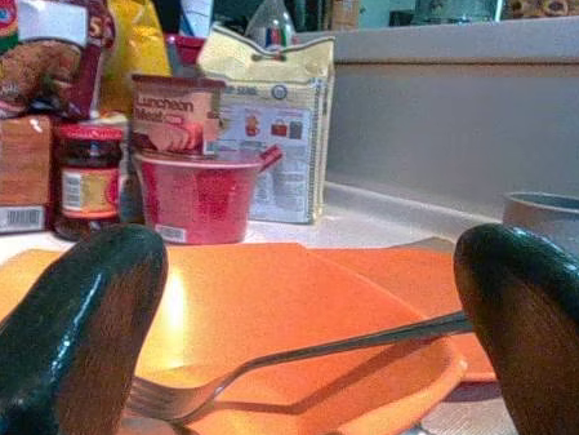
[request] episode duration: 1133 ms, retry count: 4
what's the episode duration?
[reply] The episode duration is 1133 ms.
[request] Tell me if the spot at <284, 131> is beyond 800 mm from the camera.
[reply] nope
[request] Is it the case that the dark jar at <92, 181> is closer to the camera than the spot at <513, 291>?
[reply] nope
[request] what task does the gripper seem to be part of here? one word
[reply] Tidying
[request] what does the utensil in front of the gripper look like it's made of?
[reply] Shiny metal
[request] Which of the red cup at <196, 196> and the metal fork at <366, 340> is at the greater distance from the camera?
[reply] the red cup
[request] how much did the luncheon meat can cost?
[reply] I can't tell its price from the photo.
